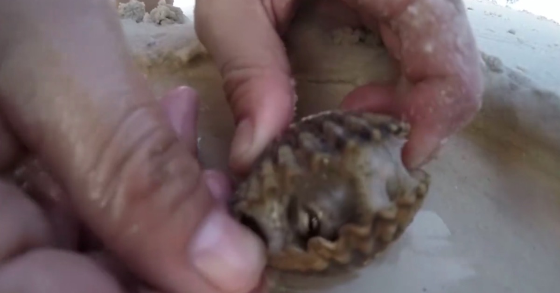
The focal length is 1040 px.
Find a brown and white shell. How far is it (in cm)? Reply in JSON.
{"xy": [331, 191], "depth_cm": 23.6}
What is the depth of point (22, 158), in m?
0.250
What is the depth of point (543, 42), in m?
0.336
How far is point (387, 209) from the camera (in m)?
0.232
